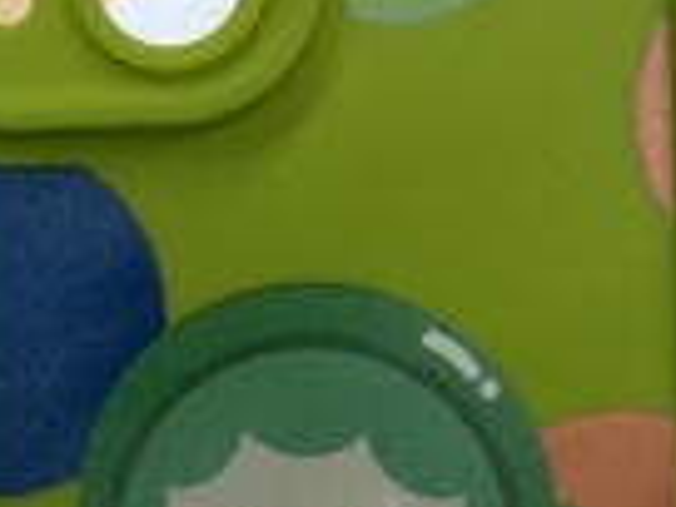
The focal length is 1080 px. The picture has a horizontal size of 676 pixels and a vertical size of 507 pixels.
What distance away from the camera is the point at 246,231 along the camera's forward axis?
86 mm

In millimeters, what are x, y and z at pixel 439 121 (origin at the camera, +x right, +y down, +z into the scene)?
(8, -10, 87)

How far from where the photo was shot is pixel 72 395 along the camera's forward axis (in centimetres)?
8.3

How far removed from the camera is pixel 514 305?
3.41 inches

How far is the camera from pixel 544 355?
0.087 metres

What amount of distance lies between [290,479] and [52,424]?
0.019 metres

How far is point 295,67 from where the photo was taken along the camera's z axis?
0.087m

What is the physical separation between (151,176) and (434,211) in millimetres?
22

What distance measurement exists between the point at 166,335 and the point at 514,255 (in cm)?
2.8

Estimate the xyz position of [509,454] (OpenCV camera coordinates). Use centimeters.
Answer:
(1.3, 1.6, 8.5)

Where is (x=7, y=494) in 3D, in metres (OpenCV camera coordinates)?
(-0.026, 0.019, 0.082)

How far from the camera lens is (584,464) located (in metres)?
0.086

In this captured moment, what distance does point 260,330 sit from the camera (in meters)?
0.084

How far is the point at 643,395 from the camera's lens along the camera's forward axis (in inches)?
3.43

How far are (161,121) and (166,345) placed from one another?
0.017 meters

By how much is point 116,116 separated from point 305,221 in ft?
0.055

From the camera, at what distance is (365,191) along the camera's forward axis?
3.41 inches
